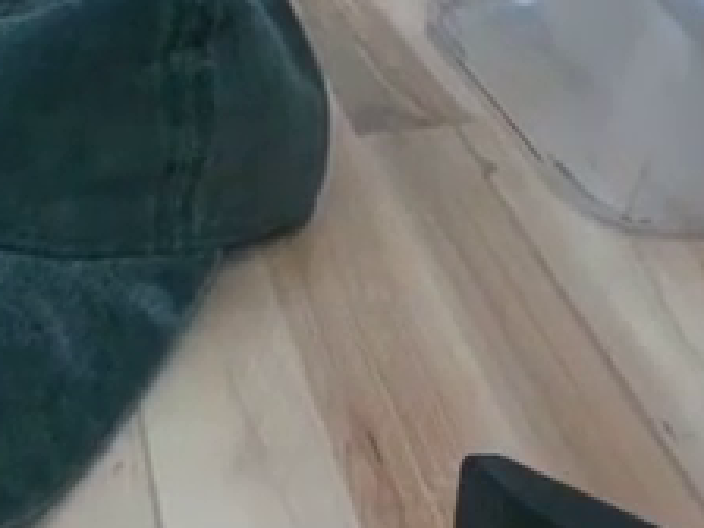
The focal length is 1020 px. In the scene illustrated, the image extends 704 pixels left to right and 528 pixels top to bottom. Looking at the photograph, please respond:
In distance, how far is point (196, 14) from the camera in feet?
0.845

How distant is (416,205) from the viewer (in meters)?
0.324

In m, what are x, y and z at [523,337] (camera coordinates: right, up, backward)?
(0.043, -0.020, -0.287)

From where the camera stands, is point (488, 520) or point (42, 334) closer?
point (488, 520)

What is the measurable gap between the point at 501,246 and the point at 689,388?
64 mm

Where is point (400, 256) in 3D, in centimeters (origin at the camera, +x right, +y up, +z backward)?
(1.2, 0.2, -30.7)

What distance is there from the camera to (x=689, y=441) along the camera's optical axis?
0.875ft

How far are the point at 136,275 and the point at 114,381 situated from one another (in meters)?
0.029

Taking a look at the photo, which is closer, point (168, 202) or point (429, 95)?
point (168, 202)

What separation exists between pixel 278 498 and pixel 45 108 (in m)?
0.109

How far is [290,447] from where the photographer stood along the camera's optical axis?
0.825 feet

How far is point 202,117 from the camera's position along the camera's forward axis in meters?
0.264

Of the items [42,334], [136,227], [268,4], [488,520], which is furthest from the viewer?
[268,4]

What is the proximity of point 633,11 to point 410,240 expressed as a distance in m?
0.083

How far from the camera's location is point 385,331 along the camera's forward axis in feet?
0.932

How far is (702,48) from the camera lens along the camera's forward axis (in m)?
0.283

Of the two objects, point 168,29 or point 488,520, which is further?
point 168,29

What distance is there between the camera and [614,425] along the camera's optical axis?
0.268 meters

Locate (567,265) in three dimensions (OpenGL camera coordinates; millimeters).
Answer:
(58, -1, -311)

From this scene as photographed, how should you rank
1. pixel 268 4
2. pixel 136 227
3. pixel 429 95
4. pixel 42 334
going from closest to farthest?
1. pixel 42 334
2. pixel 136 227
3. pixel 268 4
4. pixel 429 95

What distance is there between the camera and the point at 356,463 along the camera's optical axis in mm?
250

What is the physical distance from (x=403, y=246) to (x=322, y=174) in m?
0.032

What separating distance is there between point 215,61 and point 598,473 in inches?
5.35
